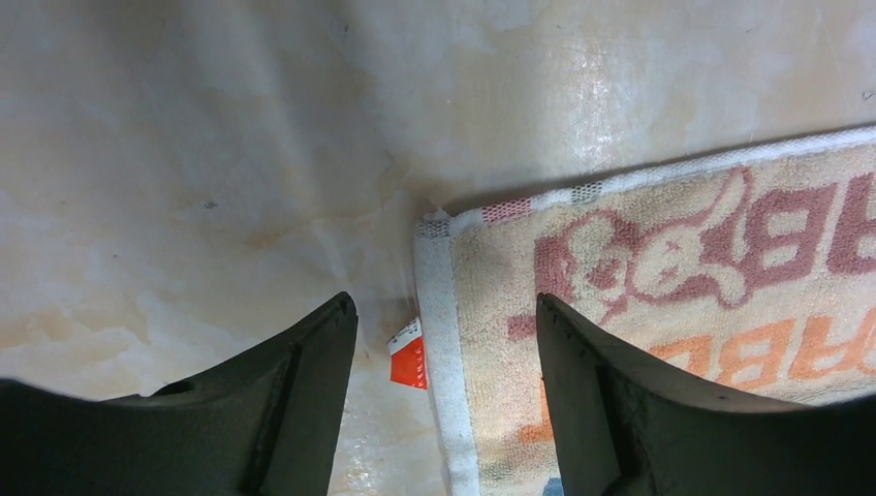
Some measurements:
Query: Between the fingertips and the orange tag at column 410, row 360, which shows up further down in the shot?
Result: the orange tag at column 410, row 360
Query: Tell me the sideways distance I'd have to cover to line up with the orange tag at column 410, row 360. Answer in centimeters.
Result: left 1.3cm
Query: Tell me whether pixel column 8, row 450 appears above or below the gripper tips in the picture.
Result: below
